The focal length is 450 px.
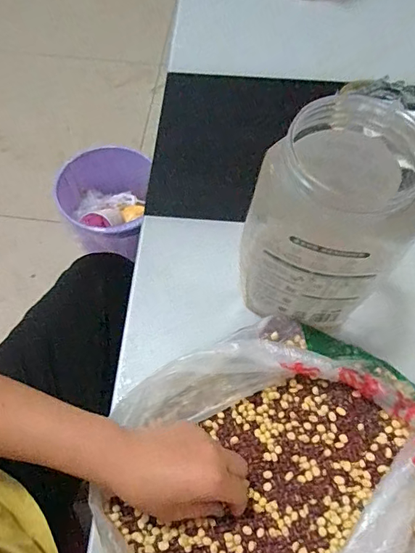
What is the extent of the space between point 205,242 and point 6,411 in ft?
1.061

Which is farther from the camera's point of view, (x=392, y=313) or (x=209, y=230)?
(x=209, y=230)

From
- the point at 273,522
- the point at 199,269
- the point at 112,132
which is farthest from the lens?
the point at 112,132

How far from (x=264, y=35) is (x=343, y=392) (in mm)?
736

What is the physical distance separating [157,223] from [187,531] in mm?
360

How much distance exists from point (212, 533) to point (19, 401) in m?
0.197

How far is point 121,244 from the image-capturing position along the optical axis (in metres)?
0.816

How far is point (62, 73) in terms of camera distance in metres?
1.354

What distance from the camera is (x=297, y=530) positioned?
1.246 feet

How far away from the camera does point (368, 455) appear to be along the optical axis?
41.0 cm

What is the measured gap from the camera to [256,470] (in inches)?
16.07

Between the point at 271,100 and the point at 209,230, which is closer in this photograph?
the point at 209,230

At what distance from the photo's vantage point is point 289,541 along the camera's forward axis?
0.373 meters

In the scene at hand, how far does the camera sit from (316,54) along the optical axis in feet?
2.797

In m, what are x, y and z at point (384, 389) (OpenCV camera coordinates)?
(0.162, 0.104, 0.414)

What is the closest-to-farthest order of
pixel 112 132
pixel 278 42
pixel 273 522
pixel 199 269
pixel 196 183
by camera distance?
pixel 273 522, pixel 199 269, pixel 196 183, pixel 278 42, pixel 112 132

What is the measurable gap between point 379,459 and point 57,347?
1.230ft

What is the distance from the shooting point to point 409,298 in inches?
20.85

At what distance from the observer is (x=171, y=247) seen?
56.6 cm

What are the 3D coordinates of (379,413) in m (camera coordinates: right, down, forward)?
(0.161, 0.129, 0.422)

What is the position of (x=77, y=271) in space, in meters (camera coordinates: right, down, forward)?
(-0.178, -0.007, 0.600)

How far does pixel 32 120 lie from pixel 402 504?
131.7 cm

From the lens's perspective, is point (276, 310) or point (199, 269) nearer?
point (276, 310)
